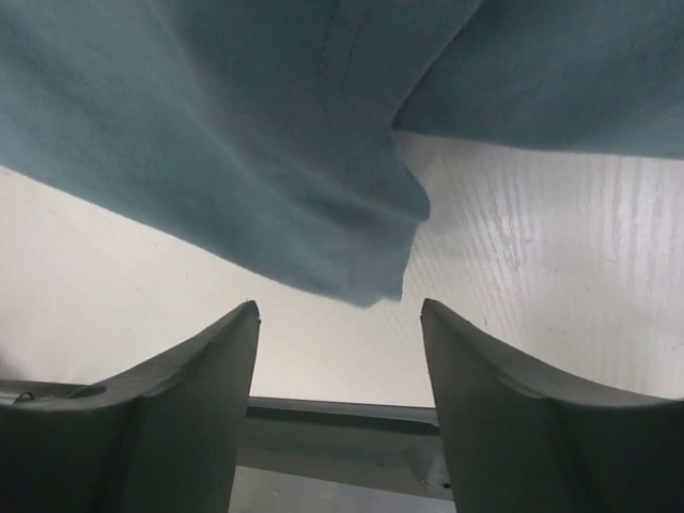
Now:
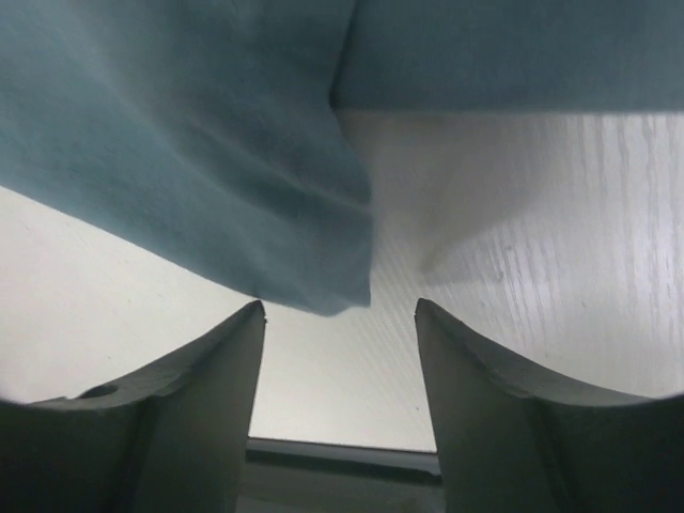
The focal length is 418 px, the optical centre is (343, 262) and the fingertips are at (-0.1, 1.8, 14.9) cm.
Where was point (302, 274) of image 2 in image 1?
[347, 272]
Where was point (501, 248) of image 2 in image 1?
[520, 241]
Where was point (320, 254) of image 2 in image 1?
[367, 258]
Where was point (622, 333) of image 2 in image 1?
[618, 313]
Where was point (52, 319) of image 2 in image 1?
[70, 293]
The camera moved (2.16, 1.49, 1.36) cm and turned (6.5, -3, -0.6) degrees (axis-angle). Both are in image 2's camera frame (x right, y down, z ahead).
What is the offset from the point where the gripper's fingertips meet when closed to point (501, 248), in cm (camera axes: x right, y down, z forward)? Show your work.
In image 1: (520, 241)
Lens distortion: small
Corrected for the turn = (520, 241) rotated by (-6.5, 3, 0.6) degrees = (547, 291)
Disparity in x = 547 - 501 = 46 px
Pixels from centre = 547 - 343 = 204 px
Depth = (focal length * move right - pixels from centre * move ahead) / disparity = (418 * 2.16 - 204 * 1.36) / 46 = (902.88 - 277.44) / 46 = 625.44 / 46 = 13.6 cm
Right of the camera = (x - centre x) * depth / focal length = (501 - 343) * 13.6 / 418 = 5.1 cm
Down from the camera = (y - centre y) * depth / focal length = (248 - 262) * 13.6 / 418 = -0.5 cm
Offset = (right, down, depth) - fingertips = (5.1, -0.5, 13.6) - (-0.1, 1.8, 14.9) = (5.2, -2.3, -1.3) cm
Would closing now pinch that exact spot? no
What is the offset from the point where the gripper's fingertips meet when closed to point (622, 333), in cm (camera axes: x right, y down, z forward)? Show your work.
In image 1: (618, 313)
Lens distortion: small
Corrected for the turn = (618, 313) rotated by (-6.5, 3, 0.6) degrees = (656, 368)
Disparity in y = 368 - 333 = 35 px
Pixels from centre = 368 - 262 = 106 px
Depth = (focal length * move down - pixels from centre * move ahead) / disparity = (418 * 1.49 - 106 * 1.36) / 35 = (622.82 - 144.16) / 35 = 478.66 / 35 = 13.7 cm
Right of the camera ≈ 9.3 cm
Down from the camera ≈ 2.4 cm
Offset = (right, down, depth) - fingertips = (9.3, 2.4, 13.7) - (-0.1, 1.8, 14.9) = (9.4, 0.6, -1.2) cm
Would closing now pinch that exact spot? no
